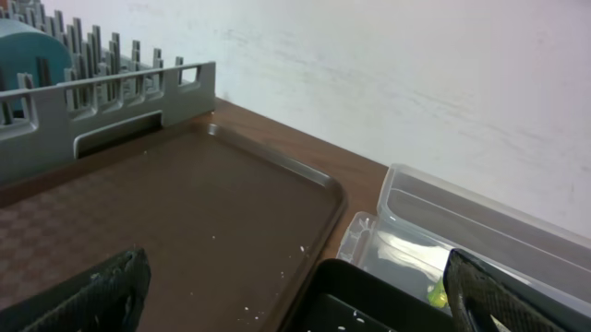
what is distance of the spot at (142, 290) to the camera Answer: Approximately 92 mm.
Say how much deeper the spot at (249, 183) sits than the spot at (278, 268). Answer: Approximately 118 mm.
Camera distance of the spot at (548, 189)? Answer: Approximately 518 mm.
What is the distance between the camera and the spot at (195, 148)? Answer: Approximately 473 mm.
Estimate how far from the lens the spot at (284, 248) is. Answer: Approximately 339 mm.
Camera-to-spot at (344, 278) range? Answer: Approximately 289 mm.
